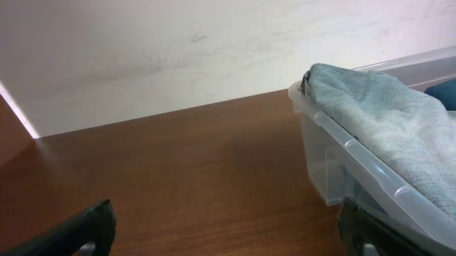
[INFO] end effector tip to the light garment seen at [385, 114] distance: 7 inches.
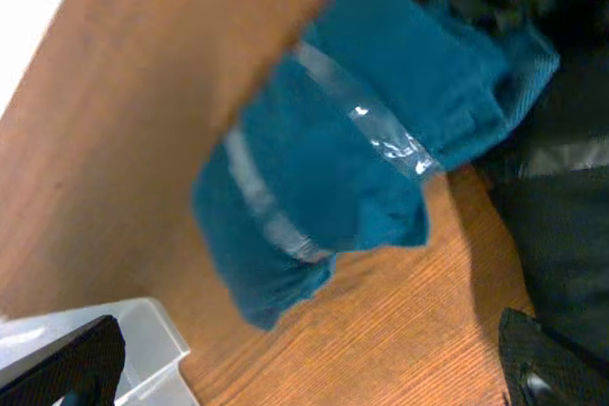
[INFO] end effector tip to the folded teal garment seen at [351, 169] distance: 5 inches.
